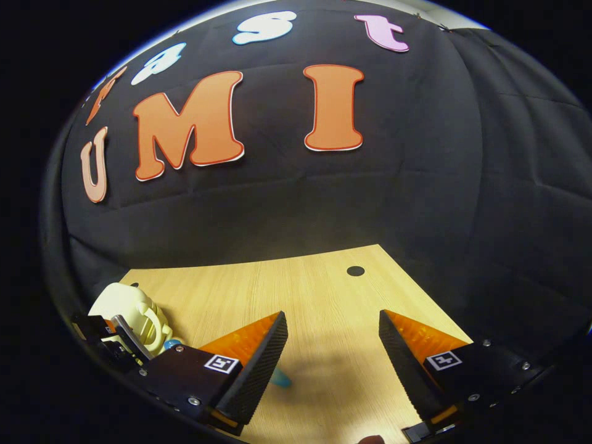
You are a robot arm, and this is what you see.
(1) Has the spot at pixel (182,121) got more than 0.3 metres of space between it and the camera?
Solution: Yes.
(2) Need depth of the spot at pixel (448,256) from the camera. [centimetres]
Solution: 54.9
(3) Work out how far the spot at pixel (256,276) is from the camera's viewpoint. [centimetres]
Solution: 56.7
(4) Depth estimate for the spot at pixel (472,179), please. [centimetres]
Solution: 41.9
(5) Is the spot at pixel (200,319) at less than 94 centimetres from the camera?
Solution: Yes.
